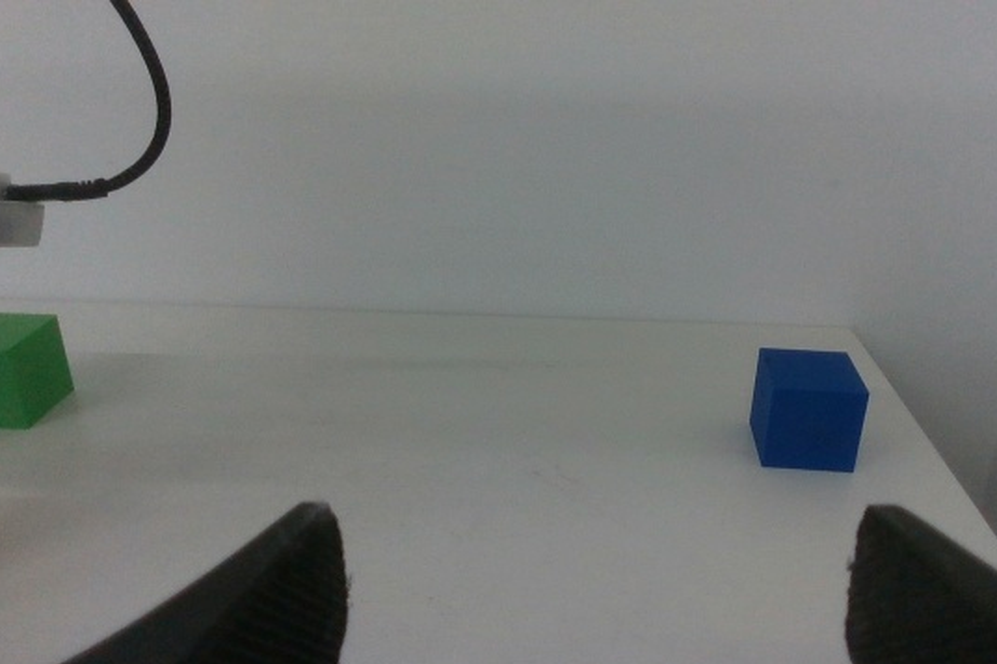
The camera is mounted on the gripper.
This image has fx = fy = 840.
From the fingertips, how far forward (along the gripper axis) is the blue cube at (811, 391) in cm?
Answer:
32.6 centimetres
is the blue cube at (811, 391) more right than the gripper fingers
Return a boolean.
Answer:
True
